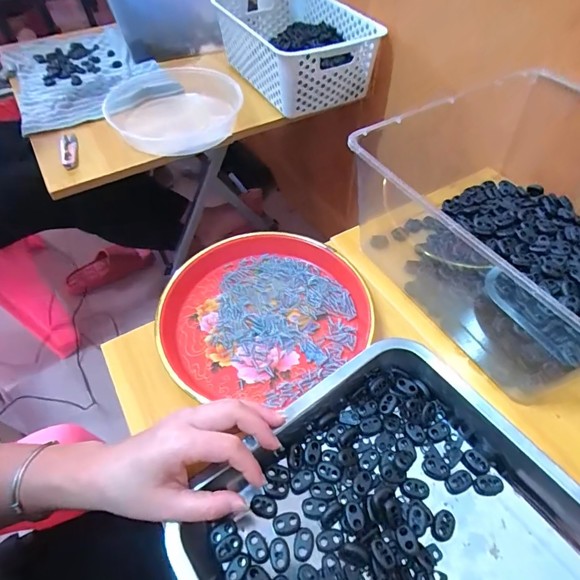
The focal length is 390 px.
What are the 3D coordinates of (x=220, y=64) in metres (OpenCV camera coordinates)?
(-0.191, -0.624, 1.084)

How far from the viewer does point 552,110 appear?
0.566 metres

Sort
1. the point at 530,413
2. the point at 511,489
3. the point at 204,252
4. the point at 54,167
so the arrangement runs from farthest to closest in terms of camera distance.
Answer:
the point at 54,167, the point at 204,252, the point at 530,413, the point at 511,489

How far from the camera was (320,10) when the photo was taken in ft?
3.390

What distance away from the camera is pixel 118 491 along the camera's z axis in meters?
0.278

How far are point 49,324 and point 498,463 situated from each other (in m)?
1.040

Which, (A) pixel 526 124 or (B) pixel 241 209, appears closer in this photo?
(A) pixel 526 124

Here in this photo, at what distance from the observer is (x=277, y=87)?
0.759 metres

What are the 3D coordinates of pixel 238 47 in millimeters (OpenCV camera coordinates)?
(-119, -563, 912)

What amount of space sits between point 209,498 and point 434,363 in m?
0.223

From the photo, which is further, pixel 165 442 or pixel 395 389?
pixel 395 389

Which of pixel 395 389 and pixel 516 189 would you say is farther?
pixel 516 189

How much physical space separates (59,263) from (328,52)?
91.0 cm

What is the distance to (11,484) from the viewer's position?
0.948 feet

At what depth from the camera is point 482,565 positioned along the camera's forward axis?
0.298 metres

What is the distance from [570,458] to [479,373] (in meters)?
0.103

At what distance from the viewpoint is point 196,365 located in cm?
40.0

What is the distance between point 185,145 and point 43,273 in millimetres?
725

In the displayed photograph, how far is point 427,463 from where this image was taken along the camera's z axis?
0.342 meters

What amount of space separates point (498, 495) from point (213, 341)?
11.61 inches

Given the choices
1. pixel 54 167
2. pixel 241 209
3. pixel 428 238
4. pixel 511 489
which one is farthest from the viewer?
pixel 241 209

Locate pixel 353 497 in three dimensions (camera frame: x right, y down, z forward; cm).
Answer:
(5.2, 17.0, 32.1)

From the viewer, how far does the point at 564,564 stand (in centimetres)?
29.8
